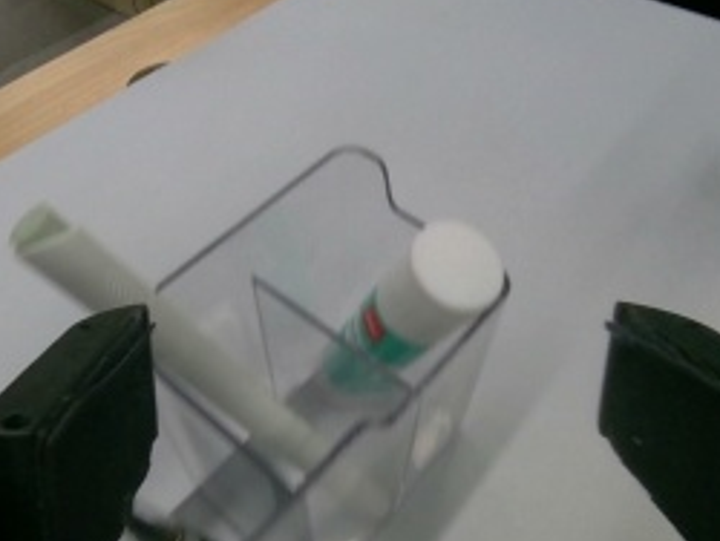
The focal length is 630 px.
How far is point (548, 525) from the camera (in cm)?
21.3
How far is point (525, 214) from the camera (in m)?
0.302
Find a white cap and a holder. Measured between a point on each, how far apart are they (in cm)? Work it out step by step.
White cap: pixel (444, 283), depth ≈ 17.1 cm
Holder: pixel (272, 289), depth ≈ 18.0 cm
Offset across the image ≈ 4.8 cm
Depth offset = 18.0 - 17.1 = 0.9 cm
Distance = √(offset across the image² + depth offset²) = √(4.8² + 0.9²) = 4.9 cm
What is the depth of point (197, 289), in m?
0.166
